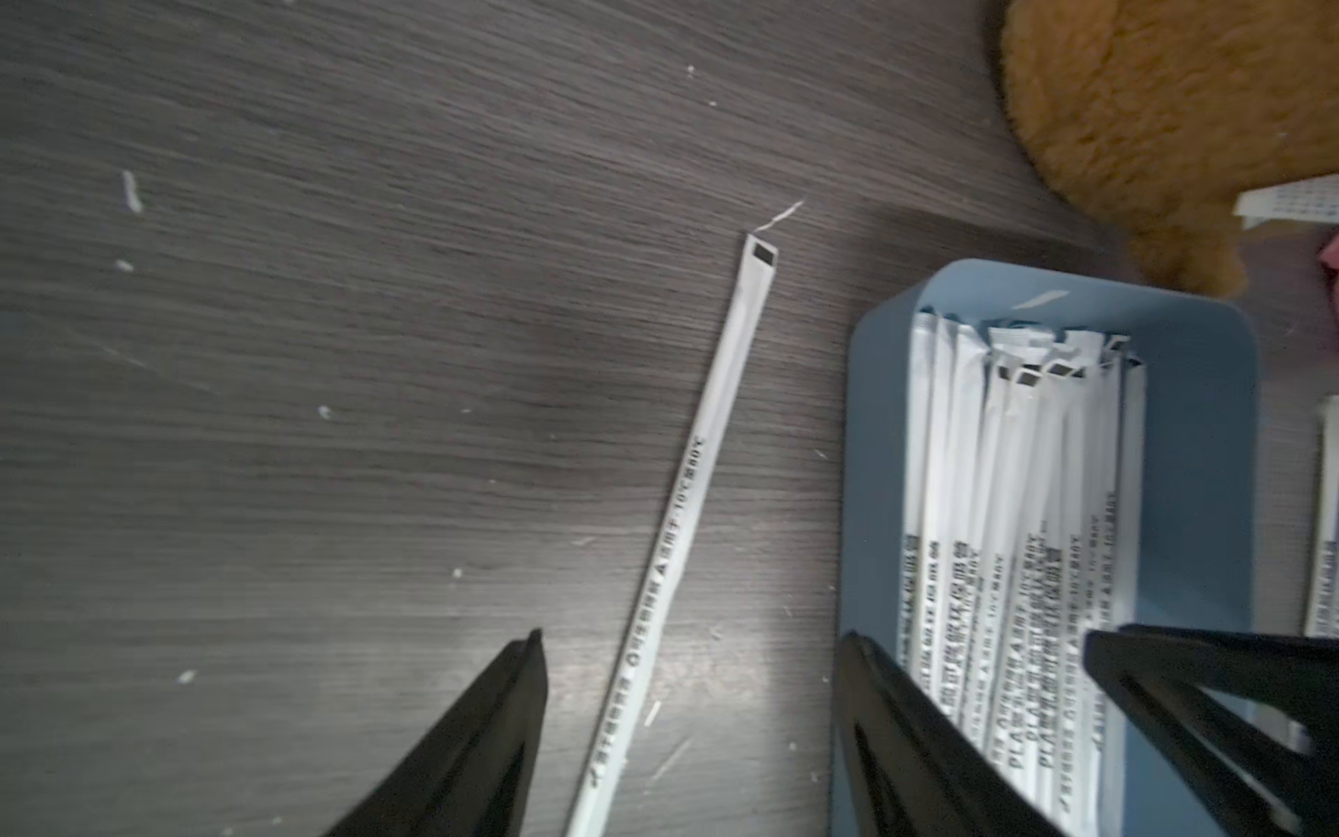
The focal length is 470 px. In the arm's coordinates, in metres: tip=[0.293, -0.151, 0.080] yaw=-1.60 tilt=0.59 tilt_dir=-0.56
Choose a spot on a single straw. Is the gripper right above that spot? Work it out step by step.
Single straw: at (680, 523)
Going straight down, the gripper lands at: (617, 571)
Error right in the image ≈ 0.023 m
Error up in the image ≈ 0.014 m
Image right, in the arm's axes = (cos(yaw), sin(yaw)) = (cos(-1.60), sin(-1.60)) = (-0.029, -1.000)
Image up, in the arm's axes = (-sin(yaw), cos(yaw)) = (1.000, -0.029)
Move = error right · image right + error up · image up = 0.023 · (-0.029, -1.000) + 0.014 · (1.000, -0.029) = (0.013, -0.023) m
Goal = tip + move = (0.293, -0.151) + (0.013, -0.023) = (0.306, -0.174) m
Distance to move = √(0.013² + (-0.023)²) = 0.026 m
Lined up (within 0.02 m)? 0.026 ≥ 0.02, so no
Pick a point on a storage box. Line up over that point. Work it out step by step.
Storage box: at (1194, 471)
Going straight down, the gripper lands at: (617, 571)
Error right in the image ≈ 0.255 m
Error up in the image ≈ 0.024 m
Image right, in the arm's axes = (cos(yaw), sin(yaw)) = (cos(-1.60), sin(-1.60)) = (-0.029, -1.000)
Image up, in the arm's axes = (-sin(yaw), cos(yaw)) = (1.000, -0.029)
Move = error right · image right + error up · image up = 0.255 · (-0.029, -1.000) + 0.024 · (1.000, -0.029) = (0.017, -0.256) m
Goal = tip + move = (0.293, -0.151) + (0.017, -0.256) = (0.310, -0.407) m
Distance to move = √(0.017² + (-0.256)²) = 0.257 m
Lined up before moving (within 0.02 m)? 0.257 ≥ 0.02, so no
